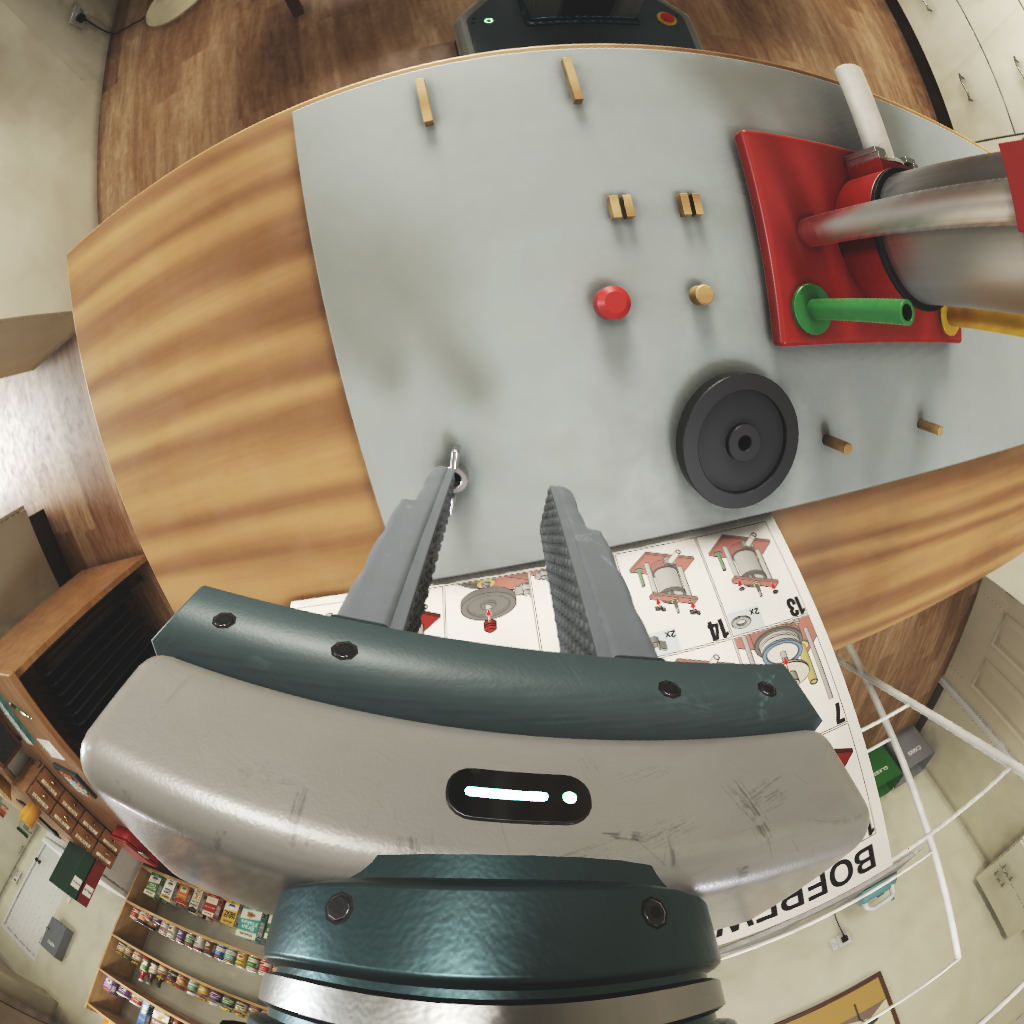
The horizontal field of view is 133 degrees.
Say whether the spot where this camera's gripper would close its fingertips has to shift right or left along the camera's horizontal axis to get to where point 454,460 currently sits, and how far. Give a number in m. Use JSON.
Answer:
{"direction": "left", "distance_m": 0.030}

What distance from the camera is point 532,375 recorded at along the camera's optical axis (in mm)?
279

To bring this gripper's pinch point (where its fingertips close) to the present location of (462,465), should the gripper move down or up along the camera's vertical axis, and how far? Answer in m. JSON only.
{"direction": "up", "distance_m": 0.026}

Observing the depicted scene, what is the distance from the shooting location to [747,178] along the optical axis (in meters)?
0.214

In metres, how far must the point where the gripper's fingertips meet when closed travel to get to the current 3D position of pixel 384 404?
0.128

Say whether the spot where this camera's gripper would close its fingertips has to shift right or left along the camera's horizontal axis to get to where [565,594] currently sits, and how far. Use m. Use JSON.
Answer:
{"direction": "right", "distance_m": 0.024}

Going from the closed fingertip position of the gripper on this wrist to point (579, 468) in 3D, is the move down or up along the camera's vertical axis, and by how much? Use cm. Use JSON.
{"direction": "up", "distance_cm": 2.5}

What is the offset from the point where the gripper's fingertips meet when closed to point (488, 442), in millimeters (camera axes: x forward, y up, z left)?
(87, 41, 9)

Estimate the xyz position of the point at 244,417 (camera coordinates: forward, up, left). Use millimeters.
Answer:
(292, 73, 207)

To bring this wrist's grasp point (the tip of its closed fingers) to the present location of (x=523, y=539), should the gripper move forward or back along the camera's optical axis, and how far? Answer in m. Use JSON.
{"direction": "forward", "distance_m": 0.115}

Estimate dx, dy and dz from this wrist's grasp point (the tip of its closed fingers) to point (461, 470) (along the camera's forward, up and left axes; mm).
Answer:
(80, 22, 27)

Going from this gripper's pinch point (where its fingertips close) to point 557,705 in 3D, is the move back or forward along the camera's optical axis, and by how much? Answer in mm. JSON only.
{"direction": "back", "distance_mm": 142}

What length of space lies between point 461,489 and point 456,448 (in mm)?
29

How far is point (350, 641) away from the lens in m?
0.071

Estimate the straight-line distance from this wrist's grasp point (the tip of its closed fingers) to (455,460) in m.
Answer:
0.080

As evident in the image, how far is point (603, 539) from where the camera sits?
0.518 feet

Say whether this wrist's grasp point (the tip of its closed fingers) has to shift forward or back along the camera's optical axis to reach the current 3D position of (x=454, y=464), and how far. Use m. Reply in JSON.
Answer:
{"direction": "forward", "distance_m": 0.071}

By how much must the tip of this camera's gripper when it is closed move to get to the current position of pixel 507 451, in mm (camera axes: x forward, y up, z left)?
(90, 36, -3)

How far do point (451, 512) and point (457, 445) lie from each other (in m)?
0.045
